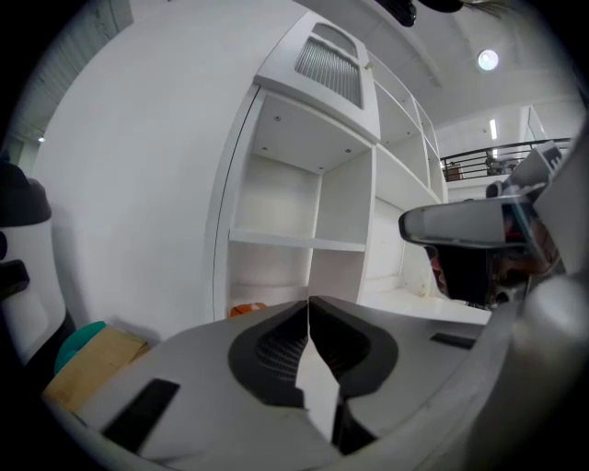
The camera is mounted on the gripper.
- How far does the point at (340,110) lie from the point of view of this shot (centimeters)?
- around 21.0 cm
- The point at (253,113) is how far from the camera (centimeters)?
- around 16.6 cm
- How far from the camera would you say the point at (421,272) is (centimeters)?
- around 65.0 cm
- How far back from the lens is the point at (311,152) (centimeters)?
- around 33.6 cm
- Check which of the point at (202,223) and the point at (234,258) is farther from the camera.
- the point at (234,258)
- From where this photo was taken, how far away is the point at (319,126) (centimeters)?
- around 23.7 cm
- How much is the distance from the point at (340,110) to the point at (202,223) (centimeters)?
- around 40.1 cm
